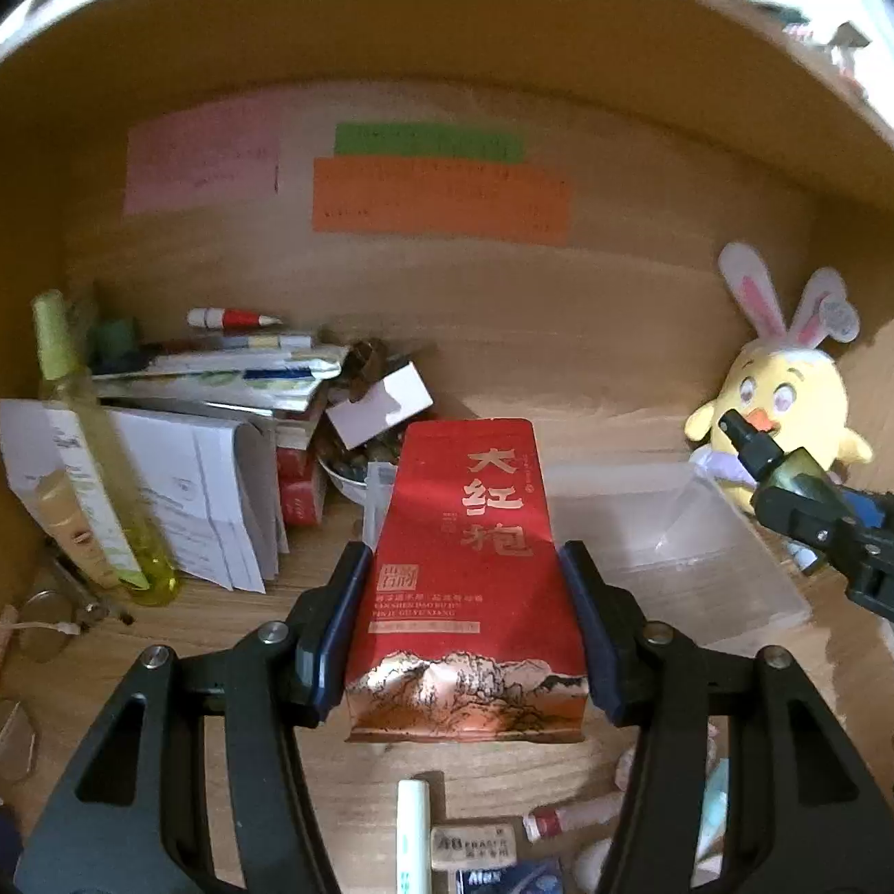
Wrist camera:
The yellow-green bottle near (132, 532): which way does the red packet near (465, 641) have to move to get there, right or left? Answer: left
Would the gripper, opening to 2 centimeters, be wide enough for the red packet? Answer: no
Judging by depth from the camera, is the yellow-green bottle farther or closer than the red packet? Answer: farther
